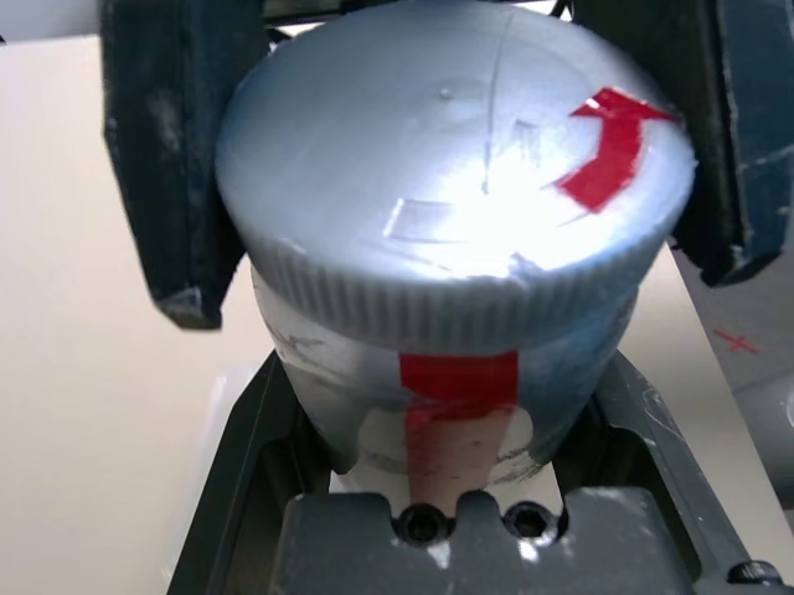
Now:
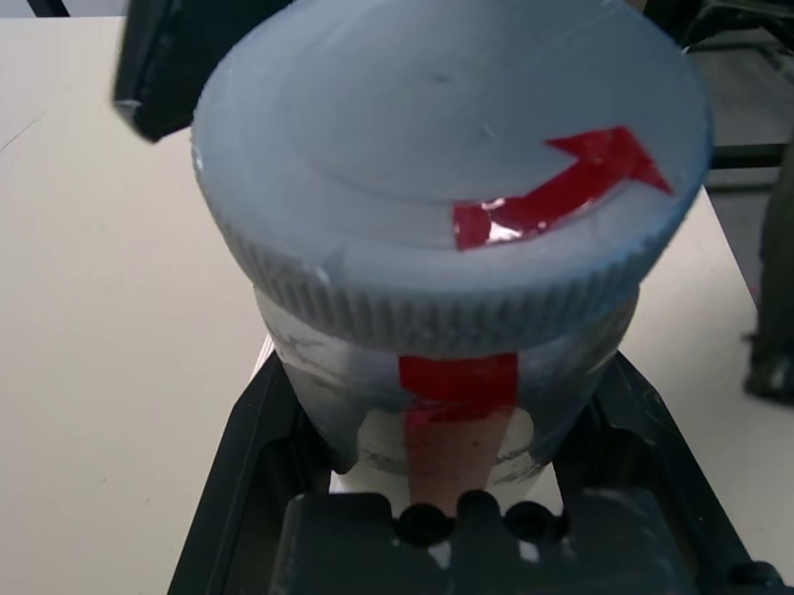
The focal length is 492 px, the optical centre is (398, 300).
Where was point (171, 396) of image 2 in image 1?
[121, 440]
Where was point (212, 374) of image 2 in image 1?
[161, 413]
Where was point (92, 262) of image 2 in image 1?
[28, 310]
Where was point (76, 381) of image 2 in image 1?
[21, 437]
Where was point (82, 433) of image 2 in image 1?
[31, 490]
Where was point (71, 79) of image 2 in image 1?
out of view
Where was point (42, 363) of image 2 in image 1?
out of view
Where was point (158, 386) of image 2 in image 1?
[107, 432]
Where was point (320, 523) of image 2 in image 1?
on the gripper
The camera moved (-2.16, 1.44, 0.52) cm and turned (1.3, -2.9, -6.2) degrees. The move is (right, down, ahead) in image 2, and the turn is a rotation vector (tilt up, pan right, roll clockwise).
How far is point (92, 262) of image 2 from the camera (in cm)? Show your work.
Same point in image 1: (28, 310)
Lens distortion: small
Without the rotation = (28, 310) rotated by (-1.3, 2.9, 6.2) degrees = (66, 283)
Shift in x = 66 - 92 = -26 px
Pixels from centre = 66 - 398 = -332 px
Depth = (focal length * move right - pixels from centre * move ahead) / shift = (492 * (-2.16) - (-332) * 0.52) / (-26) = (-1062.72 - (-172.64)) / (-26) = -890.08 / (-26) = 34.2 cm
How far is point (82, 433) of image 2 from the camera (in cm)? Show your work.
Same point in image 1: (31, 490)
Lens distortion: small
Without the rotation = (31, 490) rotated by (-1.3, 2.9, 6.2) degrees = (48, 457)
Shift in x = 48 - 82 = -34 px
Pixels from centre = 48 - 398 = -350 px
Depth = (focal length * move right - pixels from centre * move ahead) / shift = (492 * (-2.16) - (-350) * 0.52) / (-34) = (-1062.72 - (-182)) / (-34) = -880.72 / (-34) = 25.9 cm
